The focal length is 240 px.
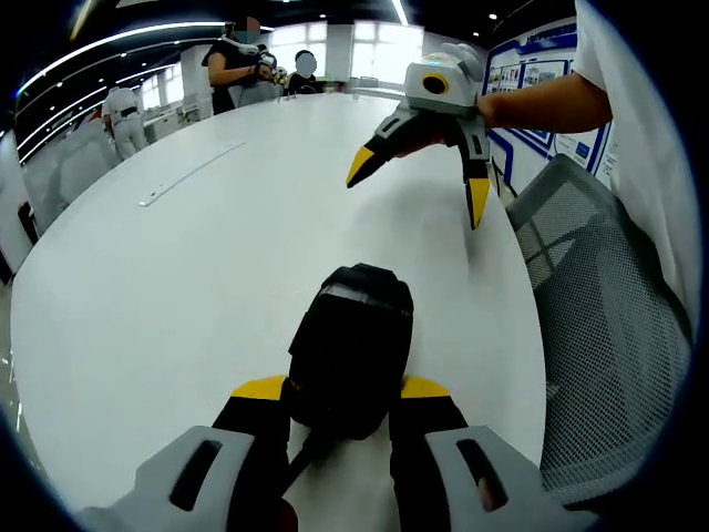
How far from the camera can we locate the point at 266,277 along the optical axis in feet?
0.687

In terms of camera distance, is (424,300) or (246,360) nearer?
(246,360)

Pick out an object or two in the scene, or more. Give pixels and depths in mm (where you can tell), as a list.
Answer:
- tape measure (352,345): 79 mm
- white worktop (167,278): 196 mm
- grey mesh chair (587,311)
- white power strip (189,171): 380 mm

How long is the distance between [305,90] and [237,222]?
182.8 cm

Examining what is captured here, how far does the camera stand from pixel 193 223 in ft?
0.850

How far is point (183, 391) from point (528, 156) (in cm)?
294.7

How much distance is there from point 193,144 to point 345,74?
550.2 cm

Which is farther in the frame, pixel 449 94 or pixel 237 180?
pixel 237 180

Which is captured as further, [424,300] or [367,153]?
[367,153]

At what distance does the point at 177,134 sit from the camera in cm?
68.5

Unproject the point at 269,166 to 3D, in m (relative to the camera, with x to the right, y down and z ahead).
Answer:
(-0.145, -0.185, 0.381)

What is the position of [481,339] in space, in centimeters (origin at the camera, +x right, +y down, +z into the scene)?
(11.8, 6.4, 17.9)

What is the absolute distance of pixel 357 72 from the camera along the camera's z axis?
4.102m

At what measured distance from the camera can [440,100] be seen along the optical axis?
18.2 centimetres

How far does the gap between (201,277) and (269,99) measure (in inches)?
64.72

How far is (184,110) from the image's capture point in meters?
2.995

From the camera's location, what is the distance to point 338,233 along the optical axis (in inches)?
10.17

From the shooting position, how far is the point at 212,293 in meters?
0.191
